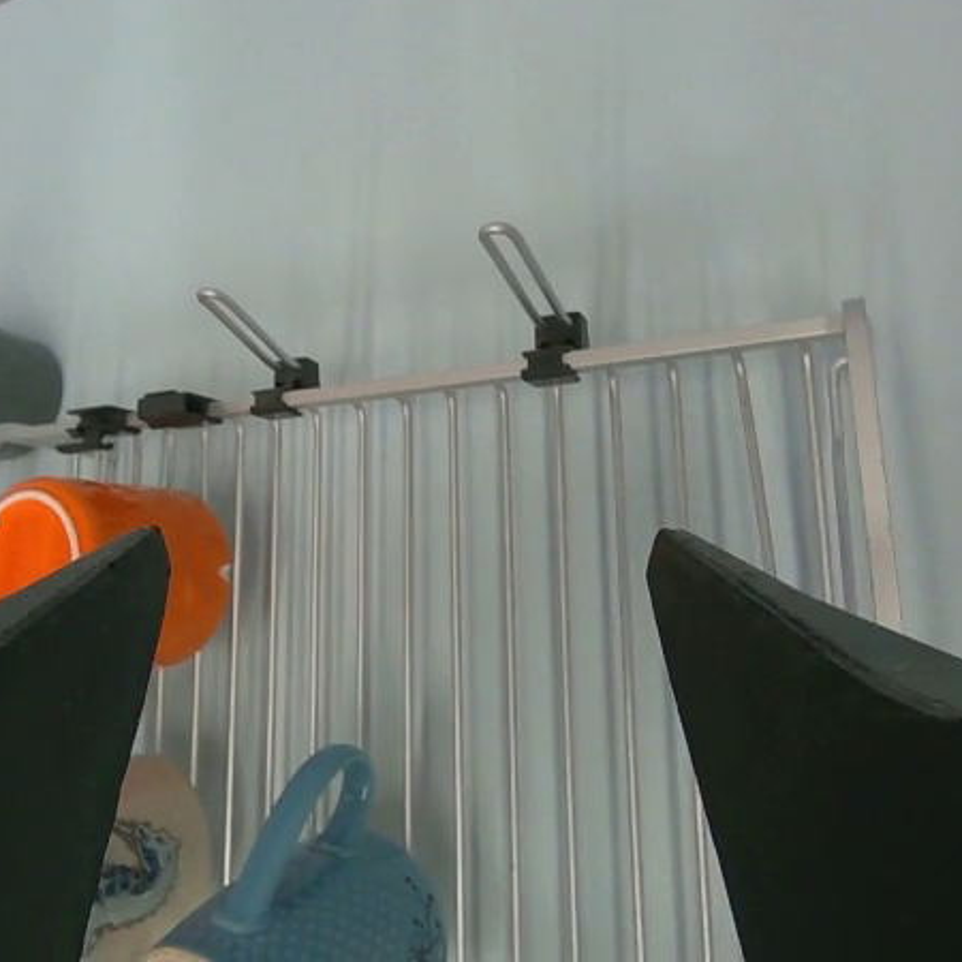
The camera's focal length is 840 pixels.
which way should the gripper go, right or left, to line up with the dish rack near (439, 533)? Right
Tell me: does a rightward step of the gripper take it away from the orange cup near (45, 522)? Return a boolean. True
